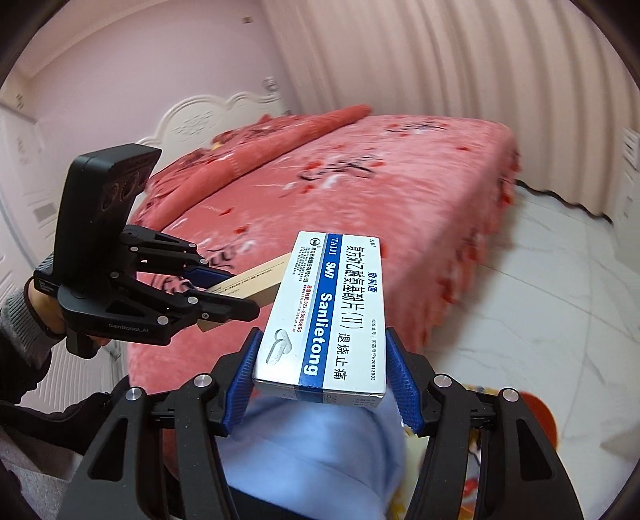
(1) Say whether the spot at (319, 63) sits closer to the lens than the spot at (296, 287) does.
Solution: No.
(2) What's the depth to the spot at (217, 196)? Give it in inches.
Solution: Roughly 39.7 in.
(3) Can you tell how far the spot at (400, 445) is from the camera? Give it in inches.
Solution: Roughly 9.7 in.
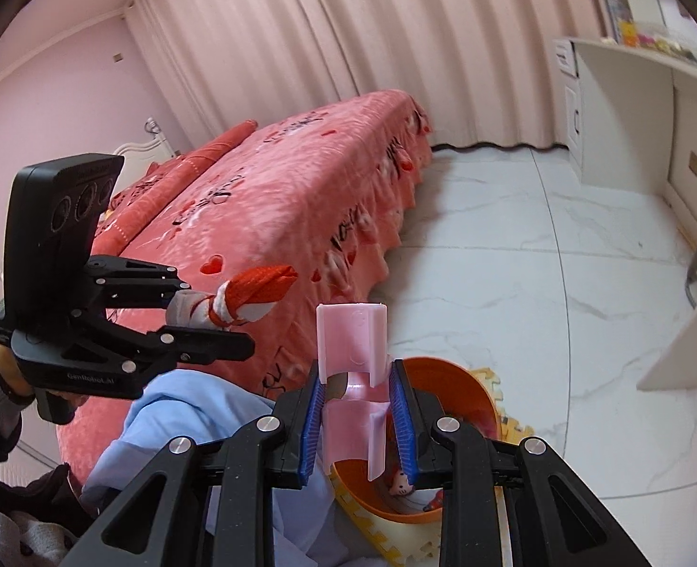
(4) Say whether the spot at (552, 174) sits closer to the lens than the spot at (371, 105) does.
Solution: No.
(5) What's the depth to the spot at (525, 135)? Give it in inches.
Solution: Roughly 52.3 in.
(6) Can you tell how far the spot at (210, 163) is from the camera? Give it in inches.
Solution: Roughly 54.7 in.
